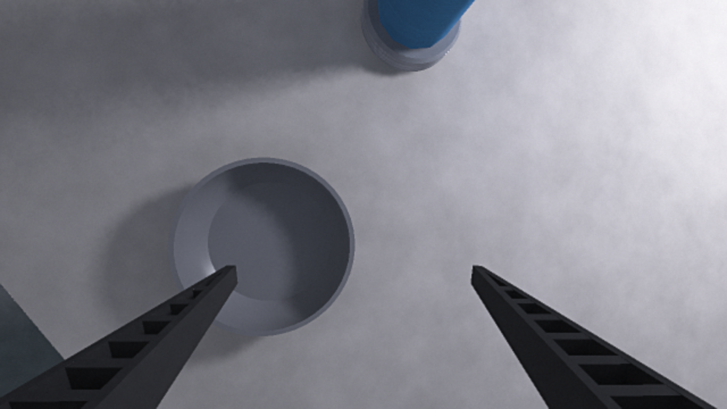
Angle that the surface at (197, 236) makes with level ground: 52 degrees
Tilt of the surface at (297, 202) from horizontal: 0 degrees
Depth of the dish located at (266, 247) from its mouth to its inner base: 31 mm
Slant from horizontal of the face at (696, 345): 0 degrees
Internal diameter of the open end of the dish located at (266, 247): 128 mm
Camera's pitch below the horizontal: 80 degrees
